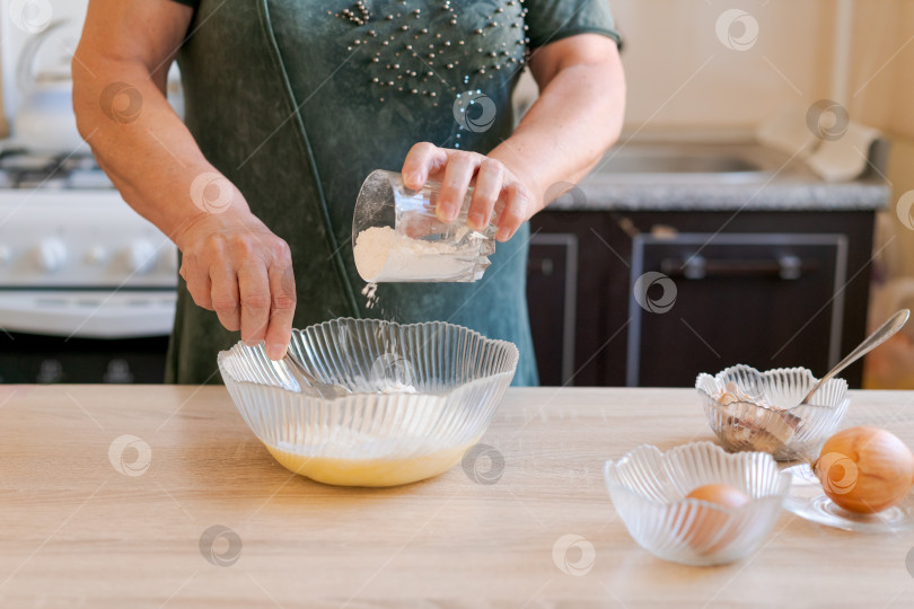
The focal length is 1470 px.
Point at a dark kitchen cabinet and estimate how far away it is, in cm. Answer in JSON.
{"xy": [696, 292], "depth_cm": 205.8}
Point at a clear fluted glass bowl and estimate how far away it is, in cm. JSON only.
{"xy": [383, 404], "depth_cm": 100.2}
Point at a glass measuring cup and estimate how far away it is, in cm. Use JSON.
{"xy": [414, 235], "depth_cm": 104.9}
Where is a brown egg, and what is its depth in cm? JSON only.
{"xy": [711, 517], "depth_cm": 91.5}
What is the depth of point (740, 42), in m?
2.571
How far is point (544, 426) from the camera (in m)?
1.165
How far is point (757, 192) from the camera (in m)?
2.001
